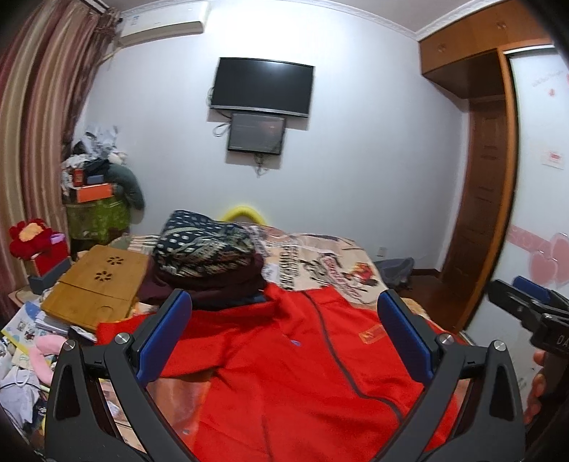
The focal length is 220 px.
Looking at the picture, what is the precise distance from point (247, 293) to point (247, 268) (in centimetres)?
6.2

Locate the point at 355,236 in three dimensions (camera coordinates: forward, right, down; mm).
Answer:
(1802, 594, 44)

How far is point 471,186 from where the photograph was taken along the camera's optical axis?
154.6 cm

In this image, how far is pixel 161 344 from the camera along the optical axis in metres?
0.077

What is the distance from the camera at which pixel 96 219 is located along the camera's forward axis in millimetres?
1046

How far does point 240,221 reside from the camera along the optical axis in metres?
1.608

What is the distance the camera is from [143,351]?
0.063 meters

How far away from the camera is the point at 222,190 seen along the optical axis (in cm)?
154.9

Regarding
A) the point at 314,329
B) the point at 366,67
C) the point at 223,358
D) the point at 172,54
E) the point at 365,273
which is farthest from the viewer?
the point at 366,67

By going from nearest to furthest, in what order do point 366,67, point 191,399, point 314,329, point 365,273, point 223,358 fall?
point 191,399 → point 223,358 → point 314,329 → point 365,273 → point 366,67

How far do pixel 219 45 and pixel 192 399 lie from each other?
193.8 cm

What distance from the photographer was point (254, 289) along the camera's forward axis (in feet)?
1.550

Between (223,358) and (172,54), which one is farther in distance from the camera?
(172,54)

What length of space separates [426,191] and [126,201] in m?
2.536

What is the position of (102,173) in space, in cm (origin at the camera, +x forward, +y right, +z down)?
(103.0, -116.3, -36.4)

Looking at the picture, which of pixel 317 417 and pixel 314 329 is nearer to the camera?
pixel 317 417

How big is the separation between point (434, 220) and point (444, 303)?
0.826m

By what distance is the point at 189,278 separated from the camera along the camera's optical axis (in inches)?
15.29

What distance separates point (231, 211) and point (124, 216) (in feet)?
2.753

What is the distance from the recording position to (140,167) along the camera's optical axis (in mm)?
1387

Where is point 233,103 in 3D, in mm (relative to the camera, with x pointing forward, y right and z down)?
(1303, -348, -868)

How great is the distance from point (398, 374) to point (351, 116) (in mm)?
1665

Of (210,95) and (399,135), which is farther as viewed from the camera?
(399,135)
